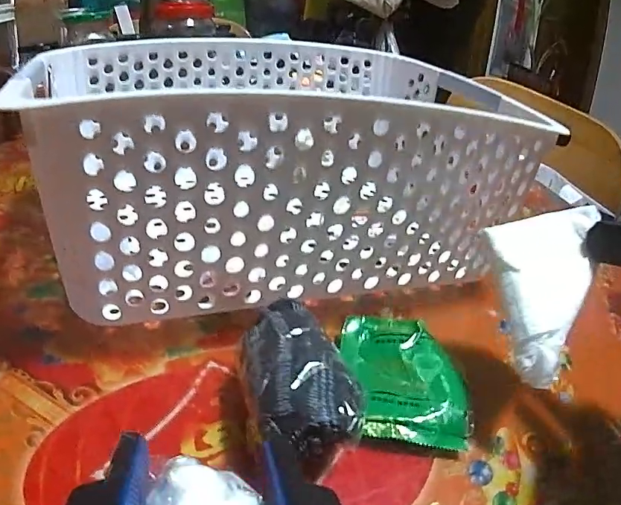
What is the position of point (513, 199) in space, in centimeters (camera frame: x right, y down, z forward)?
(12.6, -3.6, 26.2)

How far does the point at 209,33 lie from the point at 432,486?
65.6 centimetres

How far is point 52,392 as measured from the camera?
7.03 inches

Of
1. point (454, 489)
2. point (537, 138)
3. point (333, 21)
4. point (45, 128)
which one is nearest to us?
point (45, 128)

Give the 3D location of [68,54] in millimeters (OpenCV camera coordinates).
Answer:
(-166, -154, 283)

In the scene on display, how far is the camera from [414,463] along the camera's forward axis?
0.605 feet

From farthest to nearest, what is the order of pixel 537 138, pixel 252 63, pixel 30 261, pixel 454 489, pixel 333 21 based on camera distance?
pixel 333 21, pixel 252 63, pixel 30 261, pixel 537 138, pixel 454 489

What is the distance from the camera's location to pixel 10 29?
50.7 cm

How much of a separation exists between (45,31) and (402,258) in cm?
99.1

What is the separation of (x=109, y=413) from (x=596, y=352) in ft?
1.039

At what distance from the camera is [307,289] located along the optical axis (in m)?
0.240

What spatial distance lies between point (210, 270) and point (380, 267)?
95mm

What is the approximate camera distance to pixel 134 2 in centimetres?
95.0

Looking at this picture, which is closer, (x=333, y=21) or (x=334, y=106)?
(x=334, y=106)

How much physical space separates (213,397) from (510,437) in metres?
0.152

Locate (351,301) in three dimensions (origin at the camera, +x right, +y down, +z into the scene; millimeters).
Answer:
(25, 28, 273)

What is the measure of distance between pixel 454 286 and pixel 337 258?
121mm

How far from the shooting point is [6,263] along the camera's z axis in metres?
0.253

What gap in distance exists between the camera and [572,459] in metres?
0.199

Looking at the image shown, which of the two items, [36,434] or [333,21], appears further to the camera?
[333,21]

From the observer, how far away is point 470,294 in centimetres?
30.6

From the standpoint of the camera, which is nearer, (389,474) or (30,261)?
(389,474)

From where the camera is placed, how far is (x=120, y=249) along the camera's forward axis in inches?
7.14
